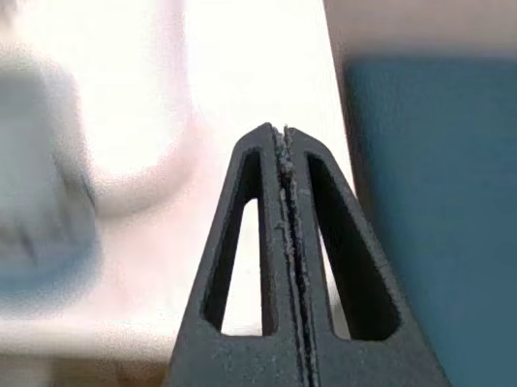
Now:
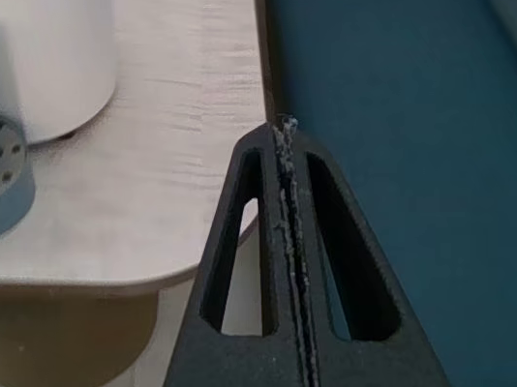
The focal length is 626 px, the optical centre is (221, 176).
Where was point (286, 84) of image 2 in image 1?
[372, 177]
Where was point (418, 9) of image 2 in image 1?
[510, 100]
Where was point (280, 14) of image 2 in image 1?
[362, 109]
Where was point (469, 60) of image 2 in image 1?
out of view
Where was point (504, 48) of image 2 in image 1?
out of view
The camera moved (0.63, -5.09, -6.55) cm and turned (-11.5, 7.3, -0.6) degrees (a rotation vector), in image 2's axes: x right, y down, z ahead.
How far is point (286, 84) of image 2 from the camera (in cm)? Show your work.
In image 1: (372, 177)
Lens distortion: small
Without the rotation = (372, 177) rotated by (11.5, -7.3, 0.6) degrees = (292, 52)
Shift in y = 52 − 84 = -32 px
Pixels from centre = 52 − 176 = -124 px
Depth = (focal length × move down − pixels from centre × move ahead) / shift = (626 × (-5.09) − (-124) × (-6.55)) / (-32) = (-3186.34 − 812.2) / (-32) = -3998.54 / (-32) = 125.0 cm
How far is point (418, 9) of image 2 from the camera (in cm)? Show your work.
In image 1: (510, 100)
Lens distortion: small
Without the rotation = (510, 100) rotated by (11.5, -7.3, 0.6) degrees = (430, -23)
Shift in y = -23 − 9 = -32 px
Pixels from centre = -23 − 176 = -199 px
Depth = (focal length × move down − pixels from centre × move ahead) / shift = (626 × (-5.09) − (-199) × (-6.55)) / (-32) = (-3186.34 − 1303.45) / (-32) = -4489.79 / (-32) = 140.3 cm
